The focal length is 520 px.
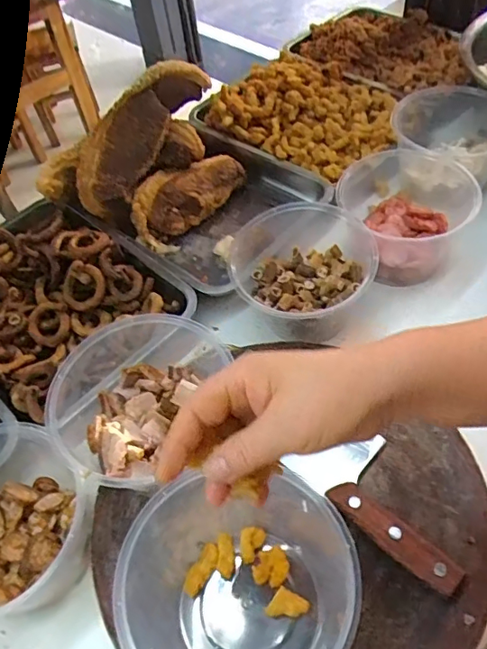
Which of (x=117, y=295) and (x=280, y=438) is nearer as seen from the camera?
(x=280, y=438)

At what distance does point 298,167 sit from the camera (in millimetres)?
790

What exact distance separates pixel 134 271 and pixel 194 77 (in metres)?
0.328

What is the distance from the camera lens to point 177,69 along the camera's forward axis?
772 millimetres

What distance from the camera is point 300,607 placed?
1.391 ft

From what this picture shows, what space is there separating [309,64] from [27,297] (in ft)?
2.067

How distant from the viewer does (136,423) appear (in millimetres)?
508

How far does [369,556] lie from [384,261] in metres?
0.352

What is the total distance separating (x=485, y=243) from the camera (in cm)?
72.1

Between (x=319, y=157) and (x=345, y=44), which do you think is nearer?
(x=319, y=157)

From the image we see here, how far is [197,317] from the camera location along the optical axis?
2.238 feet

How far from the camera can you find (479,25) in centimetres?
82.2

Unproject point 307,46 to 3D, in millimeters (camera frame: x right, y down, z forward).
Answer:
(124, -535, 995)

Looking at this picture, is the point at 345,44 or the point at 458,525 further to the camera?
the point at 345,44

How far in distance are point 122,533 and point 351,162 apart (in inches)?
23.11

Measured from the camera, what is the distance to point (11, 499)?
1.757 feet

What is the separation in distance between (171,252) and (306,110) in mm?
331

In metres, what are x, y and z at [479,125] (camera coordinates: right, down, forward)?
(0.377, -0.318, 0.827)

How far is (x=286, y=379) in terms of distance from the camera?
0.932 ft

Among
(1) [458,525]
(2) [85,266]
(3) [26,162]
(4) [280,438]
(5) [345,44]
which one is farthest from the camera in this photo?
(3) [26,162]

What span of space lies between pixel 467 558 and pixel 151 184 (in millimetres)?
623

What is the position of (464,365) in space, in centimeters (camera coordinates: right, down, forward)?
(12.6, 2.3, 29.5)

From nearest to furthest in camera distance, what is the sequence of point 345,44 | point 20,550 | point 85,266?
point 20,550 < point 85,266 < point 345,44
